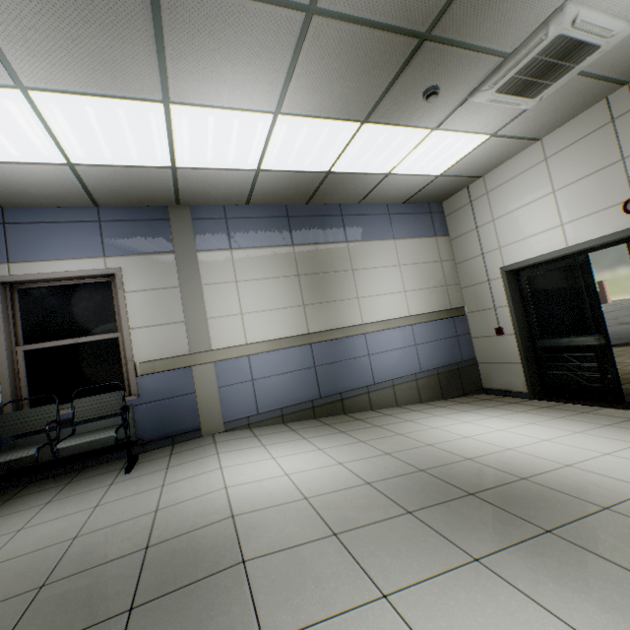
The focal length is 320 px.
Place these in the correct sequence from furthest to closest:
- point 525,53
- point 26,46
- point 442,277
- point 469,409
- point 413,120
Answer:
point 442,277, point 469,409, point 413,120, point 525,53, point 26,46

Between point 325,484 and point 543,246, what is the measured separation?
15.5ft

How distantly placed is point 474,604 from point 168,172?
447cm

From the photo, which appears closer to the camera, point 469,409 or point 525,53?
point 525,53

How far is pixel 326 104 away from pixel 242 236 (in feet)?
7.63

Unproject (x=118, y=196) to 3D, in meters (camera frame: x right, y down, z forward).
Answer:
(-2.53, -1.53, 4.06)

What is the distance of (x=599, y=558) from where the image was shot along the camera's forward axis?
1.43 meters

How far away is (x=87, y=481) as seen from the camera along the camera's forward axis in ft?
10.8

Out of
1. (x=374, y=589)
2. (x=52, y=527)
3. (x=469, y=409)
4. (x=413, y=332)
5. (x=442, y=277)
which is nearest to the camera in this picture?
(x=374, y=589)

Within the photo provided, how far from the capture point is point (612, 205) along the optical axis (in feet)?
13.0

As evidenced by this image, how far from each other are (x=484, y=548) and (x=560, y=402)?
442cm

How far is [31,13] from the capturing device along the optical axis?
1.92 m

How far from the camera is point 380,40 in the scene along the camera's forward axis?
8.30 feet

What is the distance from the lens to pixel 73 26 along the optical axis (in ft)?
6.66

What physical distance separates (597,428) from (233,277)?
190 inches

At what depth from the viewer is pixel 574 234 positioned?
438 cm

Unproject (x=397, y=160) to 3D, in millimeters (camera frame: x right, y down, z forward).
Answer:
(1159, -2172, 4441)

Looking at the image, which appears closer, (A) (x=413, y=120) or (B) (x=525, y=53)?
(B) (x=525, y=53)

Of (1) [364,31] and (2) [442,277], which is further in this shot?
(2) [442,277]

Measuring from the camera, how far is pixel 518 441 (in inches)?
124

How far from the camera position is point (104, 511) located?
8.13 feet

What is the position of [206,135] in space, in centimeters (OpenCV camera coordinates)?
(-112, -185, 324)

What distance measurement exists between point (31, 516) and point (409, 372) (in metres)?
5.08
